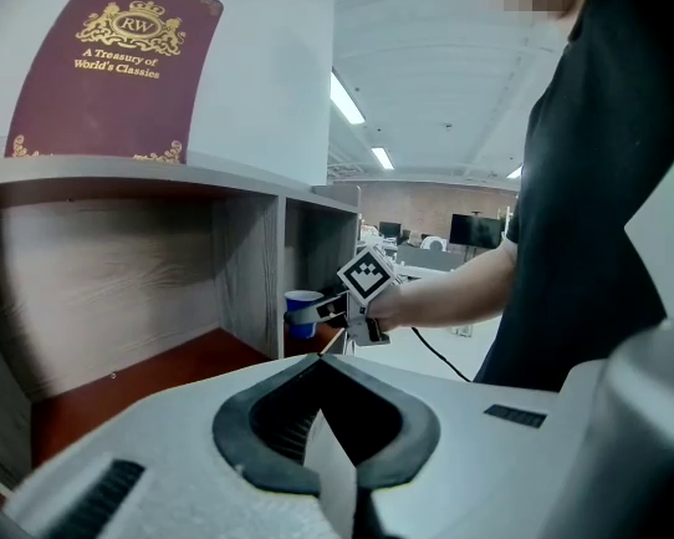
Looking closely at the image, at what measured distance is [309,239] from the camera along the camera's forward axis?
0.47 m

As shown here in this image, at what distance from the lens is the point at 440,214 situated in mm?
4302

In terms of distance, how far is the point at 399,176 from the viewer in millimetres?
4368

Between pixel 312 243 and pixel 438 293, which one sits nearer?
pixel 438 293

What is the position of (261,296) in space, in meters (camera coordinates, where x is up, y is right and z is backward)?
(-0.034, -0.090, -0.214)

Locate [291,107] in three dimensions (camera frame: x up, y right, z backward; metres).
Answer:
(0.359, -0.093, -0.327)

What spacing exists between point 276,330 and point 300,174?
35.2 cm

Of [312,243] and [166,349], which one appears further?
[312,243]

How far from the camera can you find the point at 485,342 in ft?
6.75

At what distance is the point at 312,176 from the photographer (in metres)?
0.45

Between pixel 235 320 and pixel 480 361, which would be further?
pixel 480 361

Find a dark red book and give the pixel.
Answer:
[117,71]

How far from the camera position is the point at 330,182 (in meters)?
5.11

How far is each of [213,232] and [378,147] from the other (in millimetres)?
3510

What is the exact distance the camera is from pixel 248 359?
0.22 m

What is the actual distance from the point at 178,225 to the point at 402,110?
10.437 feet

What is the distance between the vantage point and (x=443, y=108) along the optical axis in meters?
1.93

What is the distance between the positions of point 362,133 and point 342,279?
3668 millimetres
